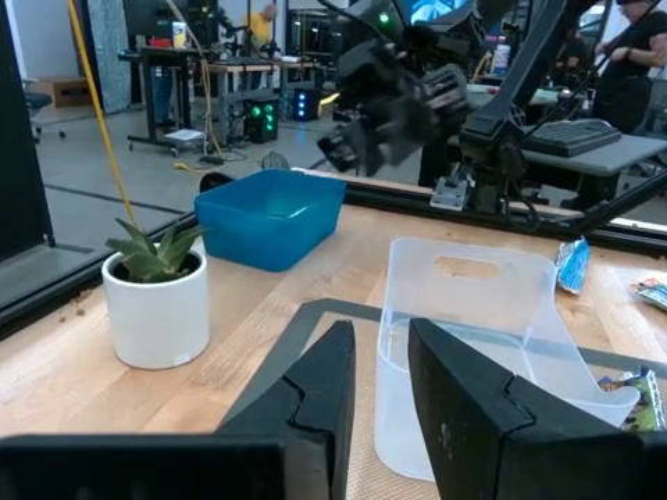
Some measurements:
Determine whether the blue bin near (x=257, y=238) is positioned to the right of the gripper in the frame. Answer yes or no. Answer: no
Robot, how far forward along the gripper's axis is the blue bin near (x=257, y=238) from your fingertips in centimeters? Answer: around 38.8 centimeters
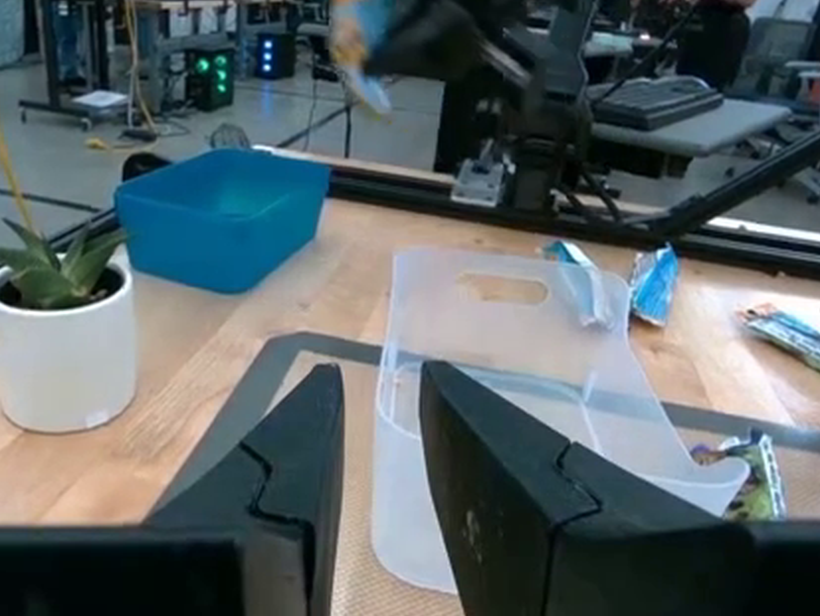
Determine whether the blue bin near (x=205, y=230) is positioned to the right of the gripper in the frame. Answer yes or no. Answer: no
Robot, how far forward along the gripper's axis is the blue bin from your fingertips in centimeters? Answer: around 38.6 centimeters
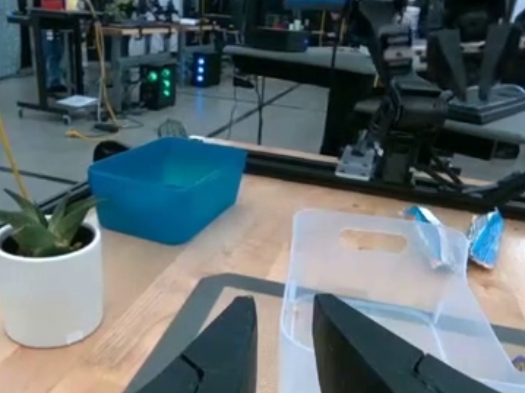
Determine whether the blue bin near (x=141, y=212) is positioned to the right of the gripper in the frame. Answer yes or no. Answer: no
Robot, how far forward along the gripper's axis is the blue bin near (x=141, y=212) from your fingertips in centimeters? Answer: around 39.4 centimeters
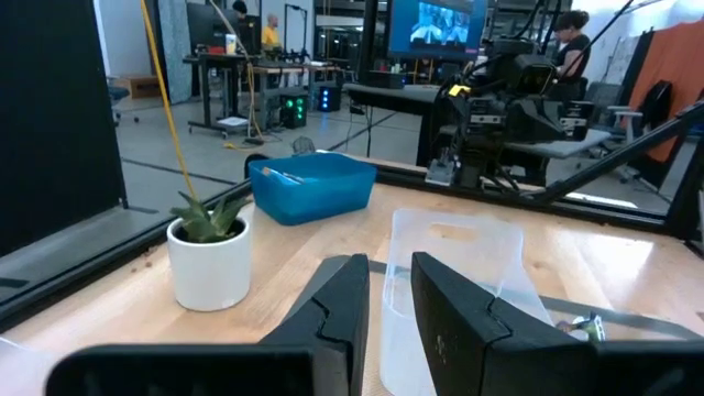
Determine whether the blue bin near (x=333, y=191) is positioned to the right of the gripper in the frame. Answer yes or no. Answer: no
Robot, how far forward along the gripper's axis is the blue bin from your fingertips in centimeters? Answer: around 43.0 centimeters
